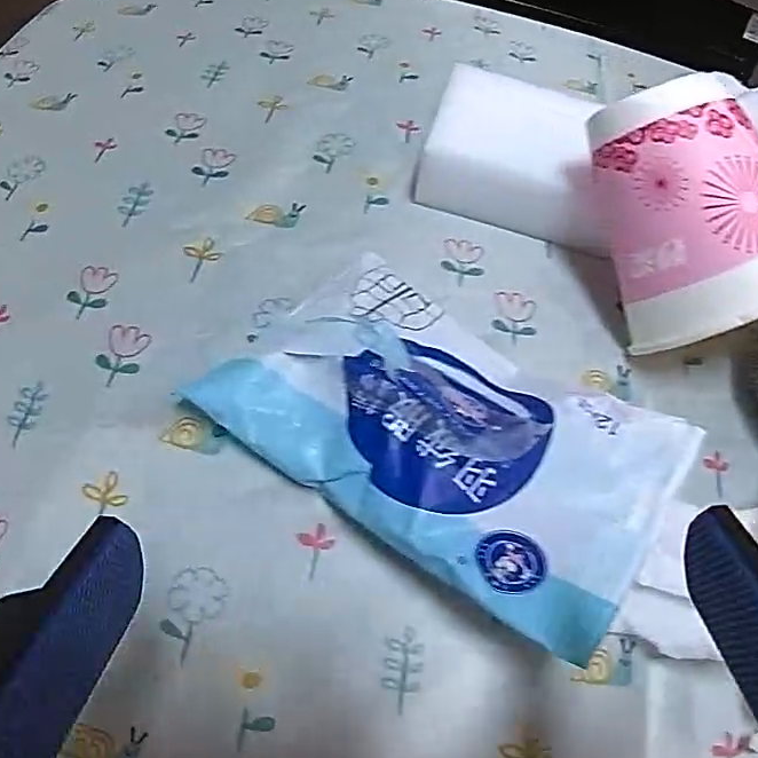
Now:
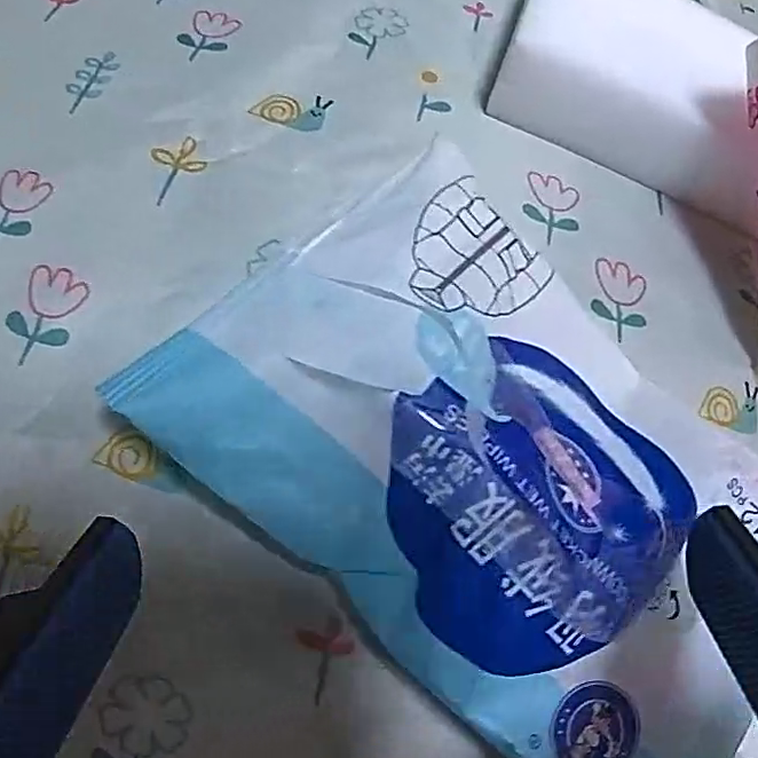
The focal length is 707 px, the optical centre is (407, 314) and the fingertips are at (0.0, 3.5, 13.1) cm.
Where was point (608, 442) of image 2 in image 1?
[491, 395]
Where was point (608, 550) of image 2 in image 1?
[488, 433]
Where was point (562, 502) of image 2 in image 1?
[454, 410]
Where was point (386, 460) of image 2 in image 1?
[343, 399]
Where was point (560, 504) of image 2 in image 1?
[451, 410]
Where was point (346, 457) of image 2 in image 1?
[322, 407]
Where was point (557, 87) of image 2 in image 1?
[457, 178]
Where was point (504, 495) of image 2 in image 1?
[410, 398]
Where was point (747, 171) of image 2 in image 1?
[598, 215]
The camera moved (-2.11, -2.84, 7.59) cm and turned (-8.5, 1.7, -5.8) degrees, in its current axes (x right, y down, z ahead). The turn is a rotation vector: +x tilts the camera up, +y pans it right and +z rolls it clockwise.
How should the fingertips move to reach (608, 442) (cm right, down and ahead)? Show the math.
In image 1: (491, 395)
Lens distortion: small
Corrected for the turn = (491, 395) rotated by (8.5, -1.7, 5.8) degrees = (466, 297)
Disparity in y = 297 − 442 = -145 px
Pixels from centre = 297 − 314 = -17 px
Depth = (focal length × move down − pixels from centre × move ahead) / disparity = (707 × (-2.84) − (-17) × 7.59) / (-145) = (-2007.88 − (-129.03)) / (-145) = -1878.85 / (-145) = 13.0 cm
Right of the camera = (x − centre x) × depth / focal length = (608 − 407) × 13.0 / 707 = 3.7 cm
Down from the camera = (y − centre y) × depth / focal length = (442 − 314) × 13.0 / 707 = 2.4 cm
From the fingertips = (right, down, depth) − fingertips = (3.7, 2.4, 13.0) − (0.0, 3.5, 13.1) = (3.7, -1.1, -0.1) cm
Between the fingers? maybe
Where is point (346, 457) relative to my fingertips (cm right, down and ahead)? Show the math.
In image 1: (322, 407)
Lens distortion: small
Corrected for the turn = (322, 407) rotated by (8.5, -1.7, 5.8) degrees = (298, 292)
Disparity in y = 292 − 457 = -165 px
Pixels from centre = 292 − 314 = -22 px
Depth = (focal length × move down − pixels from centre × move ahead) / disparity = (707 × (-2.84) − (-22) × 7.59) / (-165) = (-2007.88 − (-166.98)) / (-165) = -1840.9 / (-165) = 11.2 cm
Right of the camera = (x − centre x) × depth / focal length = (346 − 407) × 11.2 / 707 = -1.0 cm
Down from the camera = (y − centre y) × depth / focal length = (457 − 314) × 11.2 / 707 = 2.3 cm
From the fingertips = (right, down, depth) − fingertips = (-1.0, 2.3, 11.2) − (0.0, 3.5, 13.1) = (-1.0, -1.2, -1.9) cm
Between the fingers? maybe
